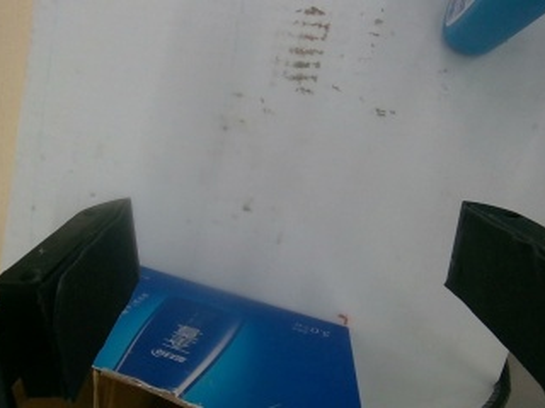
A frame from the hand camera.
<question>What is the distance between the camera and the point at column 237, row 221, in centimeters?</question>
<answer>About 34.5 cm</answer>
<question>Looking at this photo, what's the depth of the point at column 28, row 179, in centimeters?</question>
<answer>About 36.6 cm</answer>
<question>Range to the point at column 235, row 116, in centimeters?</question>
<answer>About 33.4 cm</answer>
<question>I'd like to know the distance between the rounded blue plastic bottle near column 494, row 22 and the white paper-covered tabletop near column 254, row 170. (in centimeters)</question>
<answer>About 20.5 cm</answer>
